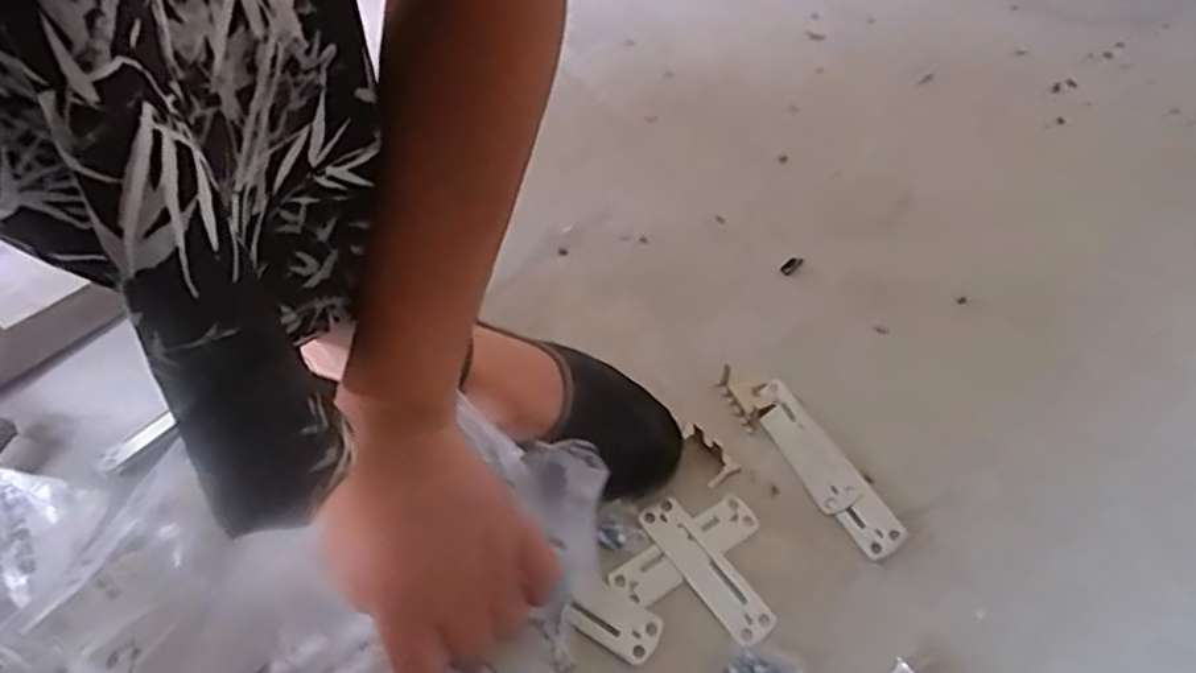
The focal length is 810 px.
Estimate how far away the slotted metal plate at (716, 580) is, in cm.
45.5
